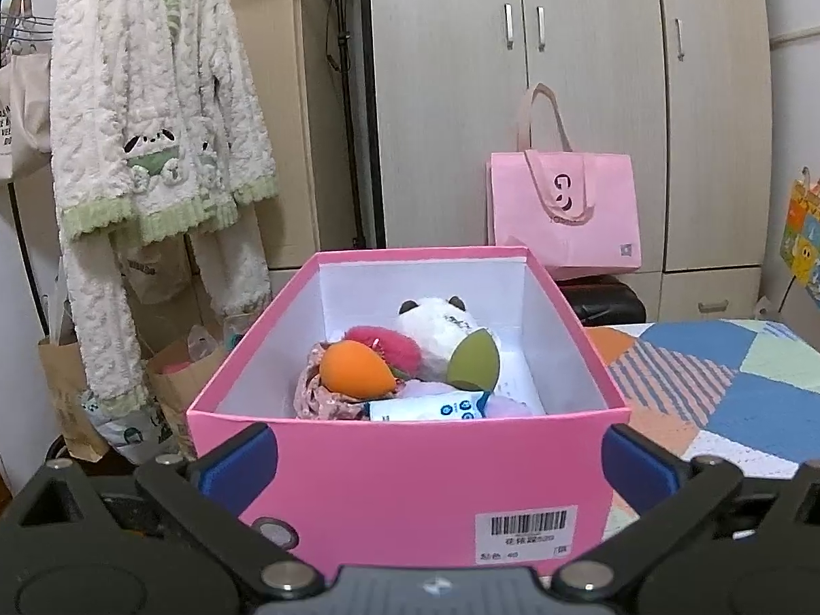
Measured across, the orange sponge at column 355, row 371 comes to 1.5 inches.
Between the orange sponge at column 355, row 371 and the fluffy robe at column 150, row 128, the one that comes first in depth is the orange sponge.
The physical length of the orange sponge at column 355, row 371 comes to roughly 2.2 inches.
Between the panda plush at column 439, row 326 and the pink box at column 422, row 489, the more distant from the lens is the panda plush.
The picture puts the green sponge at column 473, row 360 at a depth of 15.0 inches.
